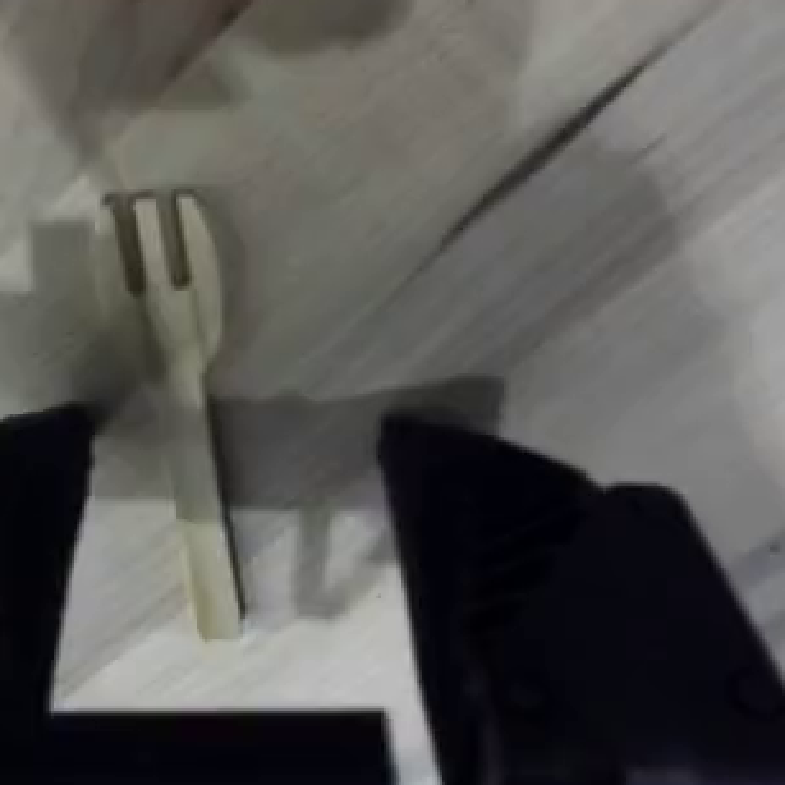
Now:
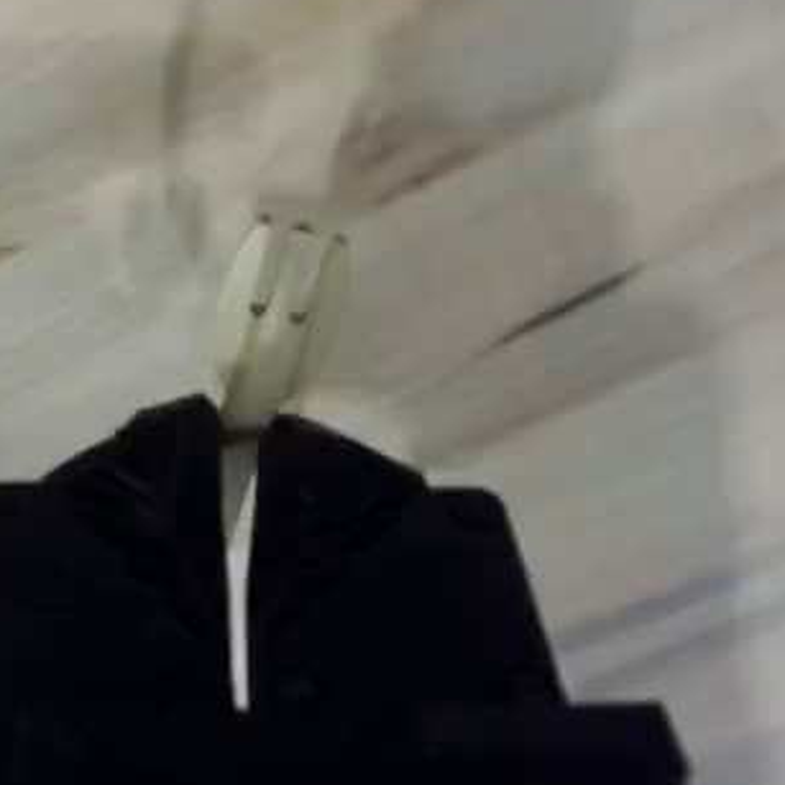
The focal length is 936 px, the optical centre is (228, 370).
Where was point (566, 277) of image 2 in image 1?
[532, 98]
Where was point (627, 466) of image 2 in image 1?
[701, 370]
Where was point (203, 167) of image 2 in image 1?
out of view
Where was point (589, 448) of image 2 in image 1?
[634, 360]
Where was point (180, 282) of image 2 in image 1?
out of view
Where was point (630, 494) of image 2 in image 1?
[713, 409]
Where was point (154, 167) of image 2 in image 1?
out of view
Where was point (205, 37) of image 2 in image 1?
out of view
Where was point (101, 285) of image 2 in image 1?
out of view
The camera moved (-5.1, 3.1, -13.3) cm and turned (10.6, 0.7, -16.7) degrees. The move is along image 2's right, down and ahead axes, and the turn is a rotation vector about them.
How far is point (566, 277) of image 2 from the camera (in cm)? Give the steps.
In image 1: (532, 98)
Lens distortion: small
With the camera's turn undone = (532, 98) rotated by (-10.6, -0.7, 16.7) degrees = (550, 369)
Shift in y = 369 - 277 = 92 px
Pixels from centre = 369 - 370 = -1 px
Depth = (focal length × move down - pixels from centre × move ahead) / shift = (936 × 3.1 - (-1) × (-13.3)) / 92 = (2901.6 - 13.3) / 92 = 2888.3 / 92 = 31.4 cm
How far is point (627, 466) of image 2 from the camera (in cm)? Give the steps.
In image 1: (701, 370)
Lens distortion: small
With the camera's turn undone = (701, 370) rotated by (-10.6, -0.7, 16.7) degrees = (655, 681)
Shift in y = 681 - 466 = 215 px
Pixels from centre = 681 - 370 = 311 px
Depth = (focal length × move down - pixels from centre × move ahead) / shift = (936 × 3.1 - 311 × (-13.3)) / 215 = (2901.6 - (-4136.3)) / 215 = 7037.9 / 215 = 32.7 cm
